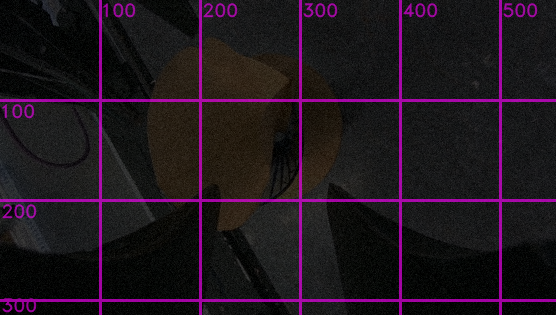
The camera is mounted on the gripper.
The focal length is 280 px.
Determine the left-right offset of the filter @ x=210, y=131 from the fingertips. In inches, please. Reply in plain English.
It comes to 1.8 inches left.
